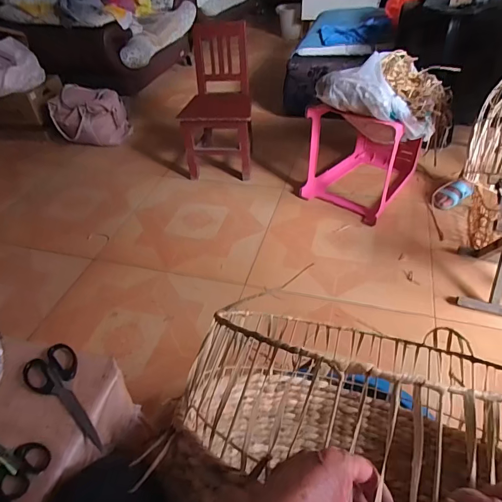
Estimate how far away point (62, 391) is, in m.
0.56
